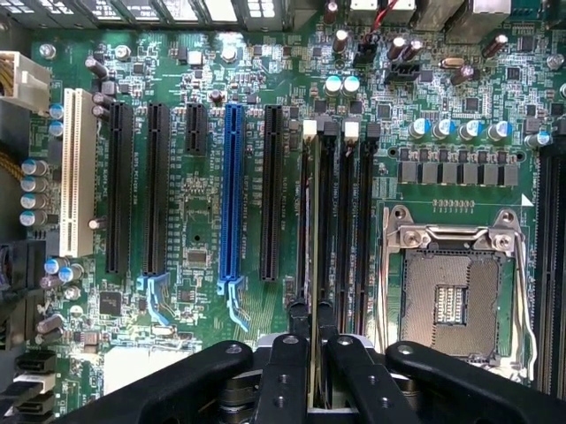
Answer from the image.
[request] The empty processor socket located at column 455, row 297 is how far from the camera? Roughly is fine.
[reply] About 182 mm from the camera.
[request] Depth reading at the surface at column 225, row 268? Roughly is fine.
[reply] Depth: 178 mm.
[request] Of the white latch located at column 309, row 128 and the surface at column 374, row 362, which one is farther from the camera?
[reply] The white latch located at column 309, row 128 sits farther back.
